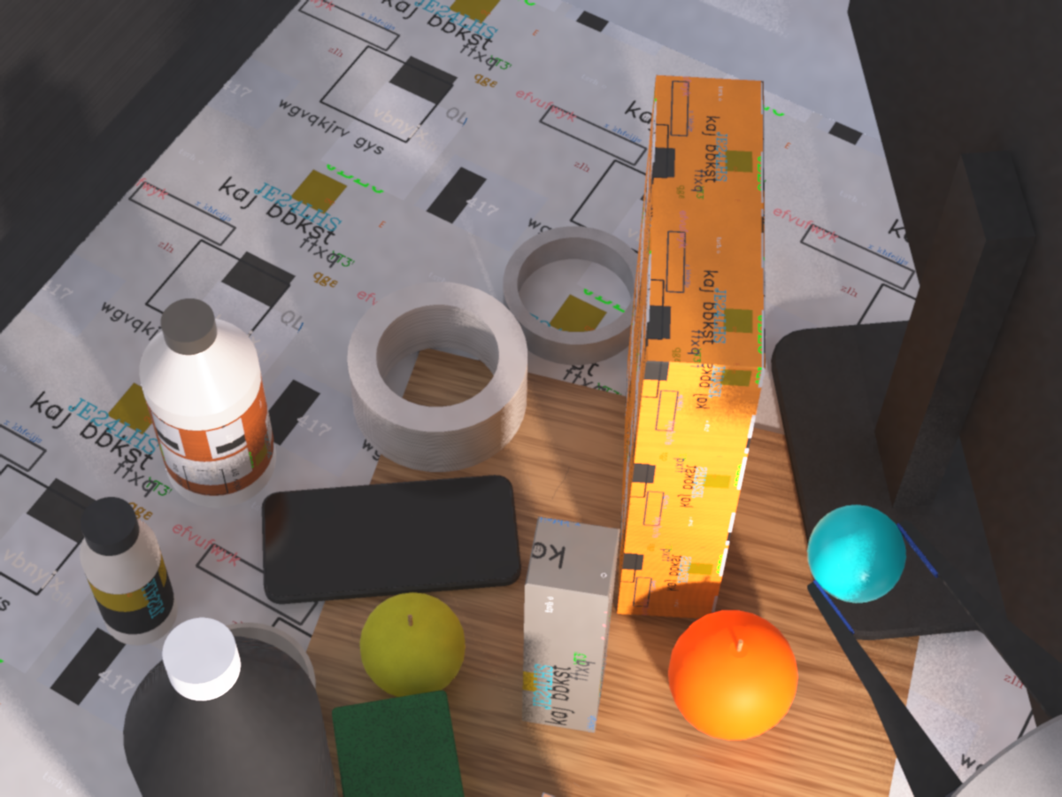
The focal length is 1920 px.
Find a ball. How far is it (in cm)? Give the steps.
Pixel: (856, 553)
Edge pixels: (841, 507), (871, 600)
Size in the image = sqrt((871 - 841)^2 + (600 - 507)^2) = 98 px
True size: about 4.2 cm
Depth = focal length * true size / size in the image = 1920 * 4.2 / 98 = 82.3 cm
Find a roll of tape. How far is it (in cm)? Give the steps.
Pixel: (434, 328)
Edge pixels: (437, 282), (437, 471)
Size in the image = 471 - 282 = 189 px
True size: about 12.1 cm
Depth = focal length * true size / size in the image = 1920 * 12.1 / 189 = 122.9 cm
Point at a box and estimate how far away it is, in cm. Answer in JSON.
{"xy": [693, 344], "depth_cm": 92.2}
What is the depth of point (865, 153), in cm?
134.2
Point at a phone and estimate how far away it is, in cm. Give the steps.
Pixel: (389, 539)
Edge pixels: (263, 549), (517, 529)
Size in the image = sqrt((517 - 263)^2 + (549 - 529)^2) = 255 px
True size: about 15.3 cm
Depth = focal length * true size / size in the image = 1920 * 15.3 / 255 = 115.2 cm
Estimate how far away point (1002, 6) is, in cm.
97.5
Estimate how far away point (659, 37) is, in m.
1.518
